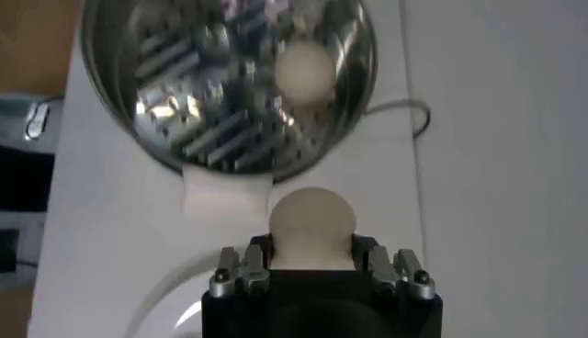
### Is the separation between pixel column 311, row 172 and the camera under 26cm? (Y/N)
N

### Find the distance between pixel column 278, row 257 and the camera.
Maybe 21.6cm.

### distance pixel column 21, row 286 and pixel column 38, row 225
Just about 16.7cm.

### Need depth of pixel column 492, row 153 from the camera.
The depth is 64.5cm.

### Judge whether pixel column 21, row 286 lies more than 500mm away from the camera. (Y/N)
Y

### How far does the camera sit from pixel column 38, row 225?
The camera is 85.0cm from pixel column 38, row 225.

